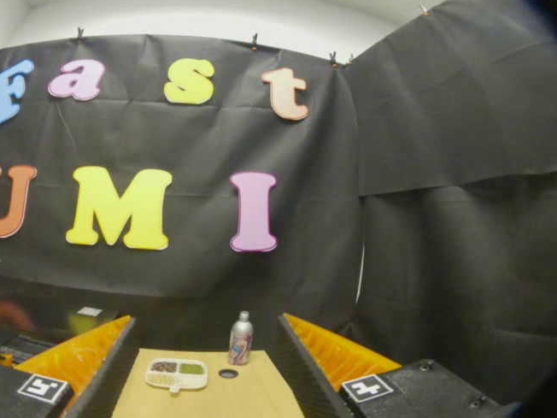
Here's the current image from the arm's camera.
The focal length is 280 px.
> Is point 215,316 at less than 40 centimeters from the camera? Answer yes or no.
no
> Is point 217,221 more distant from the camera than 200 centimeters? Answer yes or no.
no
> Could you estimate how far point 210,163 is from the camera? Answer in centimeters. No need to be exact.
91 centimeters
